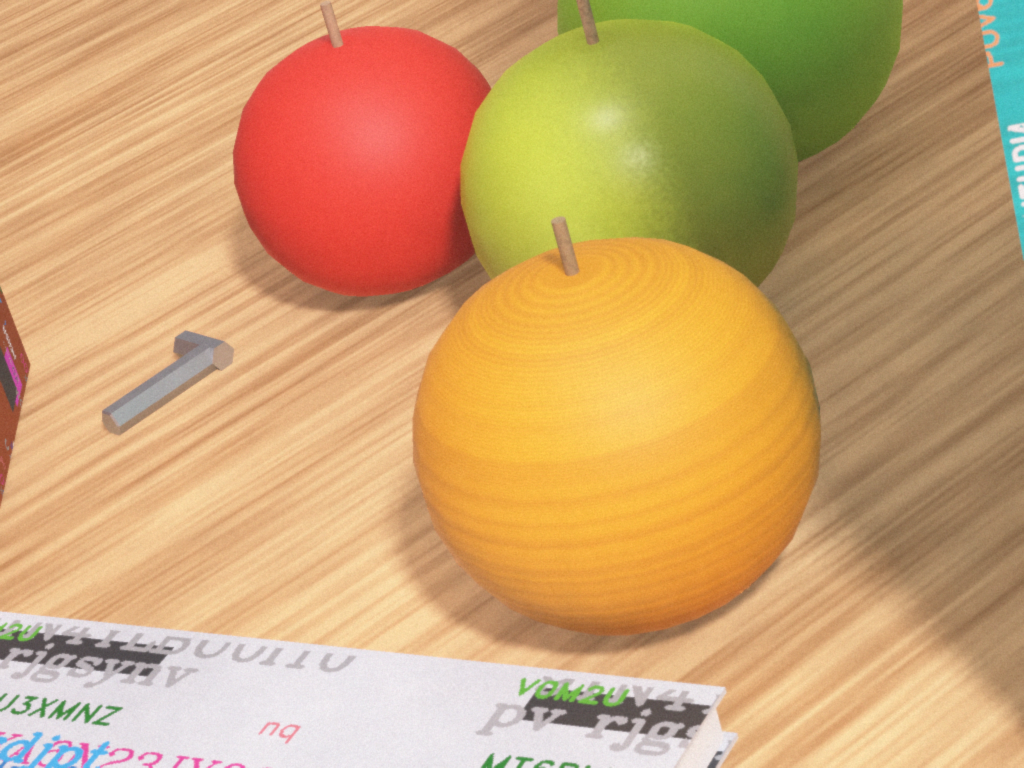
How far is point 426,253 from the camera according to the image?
0.611 meters

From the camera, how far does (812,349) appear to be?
1.860 ft

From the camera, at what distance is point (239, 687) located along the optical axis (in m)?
0.493

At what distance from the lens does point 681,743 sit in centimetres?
44.8

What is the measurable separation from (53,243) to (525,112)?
19.3cm

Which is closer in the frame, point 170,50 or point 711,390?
point 711,390

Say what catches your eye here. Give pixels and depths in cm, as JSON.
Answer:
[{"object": "hex key", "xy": [169, 380], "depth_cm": 61.5}]

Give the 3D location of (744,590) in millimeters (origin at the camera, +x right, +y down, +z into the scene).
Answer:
(41, 37, 499)

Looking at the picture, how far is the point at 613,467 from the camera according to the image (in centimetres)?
45.6

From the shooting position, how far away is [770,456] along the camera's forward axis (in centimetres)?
46.6

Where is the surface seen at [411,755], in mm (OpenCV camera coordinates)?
(-17, 61, 463)

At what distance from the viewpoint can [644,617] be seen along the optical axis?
1.556 ft

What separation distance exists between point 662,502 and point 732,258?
109 millimetres

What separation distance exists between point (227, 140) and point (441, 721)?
0.986 feet

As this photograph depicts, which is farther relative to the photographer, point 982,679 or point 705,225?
point 705,225

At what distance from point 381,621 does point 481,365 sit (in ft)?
0.238

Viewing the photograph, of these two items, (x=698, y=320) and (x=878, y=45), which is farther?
(x=878, y=45)

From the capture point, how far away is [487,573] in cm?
47.7
